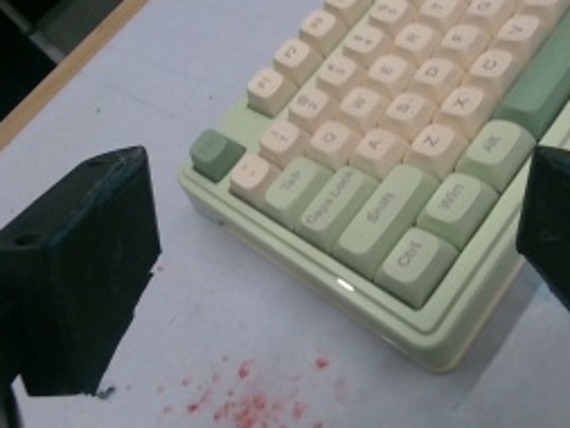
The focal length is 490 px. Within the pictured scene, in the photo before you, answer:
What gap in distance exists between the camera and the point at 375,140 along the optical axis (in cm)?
17.8

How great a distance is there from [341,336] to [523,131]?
94mm

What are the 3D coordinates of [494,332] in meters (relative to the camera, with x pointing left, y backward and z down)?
(-0.067, -0.153, 0.038)

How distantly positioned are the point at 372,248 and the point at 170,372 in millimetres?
104

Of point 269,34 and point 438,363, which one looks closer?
point 438,363

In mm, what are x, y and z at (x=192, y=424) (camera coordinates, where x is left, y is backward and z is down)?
(34, -186, 79)

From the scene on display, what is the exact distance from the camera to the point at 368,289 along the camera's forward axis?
15.6 centimetres

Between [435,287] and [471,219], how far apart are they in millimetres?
24

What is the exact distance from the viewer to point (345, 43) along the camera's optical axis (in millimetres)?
207

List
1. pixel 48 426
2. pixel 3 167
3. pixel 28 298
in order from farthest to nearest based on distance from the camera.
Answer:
1. pixel 3 167
2. pixel 48 426
3. pixel 28 298

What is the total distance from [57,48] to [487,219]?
1.657m

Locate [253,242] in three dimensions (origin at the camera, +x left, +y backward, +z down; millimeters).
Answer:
(13, -204, 12)

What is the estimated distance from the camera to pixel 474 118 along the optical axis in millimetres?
165

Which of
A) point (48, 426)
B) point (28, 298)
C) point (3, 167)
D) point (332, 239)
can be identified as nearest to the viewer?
point (28, 298)

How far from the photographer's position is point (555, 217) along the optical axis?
0.090 meters

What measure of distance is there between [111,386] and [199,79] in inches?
7.51

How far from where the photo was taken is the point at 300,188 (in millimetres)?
181

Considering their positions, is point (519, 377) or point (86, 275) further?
point (519, 377)

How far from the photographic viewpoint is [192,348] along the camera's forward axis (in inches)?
8.08

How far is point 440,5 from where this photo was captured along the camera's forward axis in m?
0.199

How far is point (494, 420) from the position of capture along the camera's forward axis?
0.459 feet

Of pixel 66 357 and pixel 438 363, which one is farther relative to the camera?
pixel 438 363

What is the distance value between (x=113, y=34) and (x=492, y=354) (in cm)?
43.1
